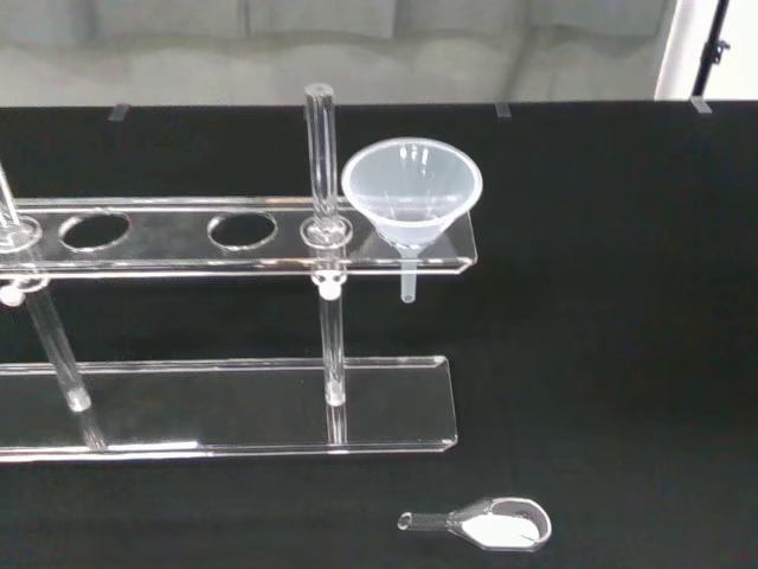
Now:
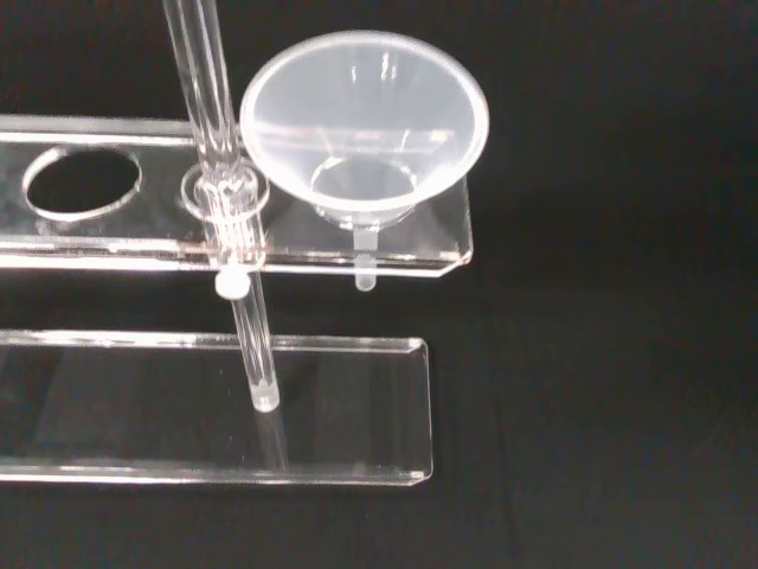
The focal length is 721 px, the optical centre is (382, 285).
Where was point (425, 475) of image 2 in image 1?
[452, 442]
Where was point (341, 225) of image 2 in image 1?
[396, 245]
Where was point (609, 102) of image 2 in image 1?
[573, 197]
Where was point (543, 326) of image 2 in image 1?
[531, 348]
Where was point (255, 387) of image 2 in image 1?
[329, 384]
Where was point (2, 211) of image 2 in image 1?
[196, 246]
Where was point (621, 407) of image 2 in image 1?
[591, 399]
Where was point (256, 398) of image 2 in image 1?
[329, 394]
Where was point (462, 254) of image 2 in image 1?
[471, 258]
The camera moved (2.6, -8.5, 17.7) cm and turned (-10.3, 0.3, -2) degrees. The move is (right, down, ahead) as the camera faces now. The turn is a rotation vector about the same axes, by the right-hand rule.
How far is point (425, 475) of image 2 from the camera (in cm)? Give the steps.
Same point in image 1: (452, 442)
Lens distortion: small
Corrected for the turn = (452, 442) rotated by (10.3, -0.3, 2) degrees = (443, 312)
Parallax in y = 312 − 475 = -163 px
Pixels from centre = 312 − 285 = 27 px
Depth = (focal length × move down − pixels from centre × move ahead) ÷ parallax = (721 × (-8.5) − 27 × 17.7) ÷ (-163) = (-6128.5 − 477.9) ÷ (-163) = -6606.4 ÷ (-163) = 40.5 cm
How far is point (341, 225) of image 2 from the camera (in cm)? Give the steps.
Same point in image 1: (396, 245)
Lens distortion: small
Corrected for the turn = (396, 245) rotated by (10.3, -0.3, 2) degrees = (396, 113)
Parallax in y = 113 − 225 = -112 px
Pixels from centre = 113 − 285 = -172 px
Depth = (focal length × move down − pixels from centre × move ahead) ÷ parallax = (721 × (-8.5) − (-172) × 17.7) ÷ (-112) = (-6128.5 − (-3044.4)) ÷ (-112) = -3084.1 ÷ (-112) = 27.5 cm
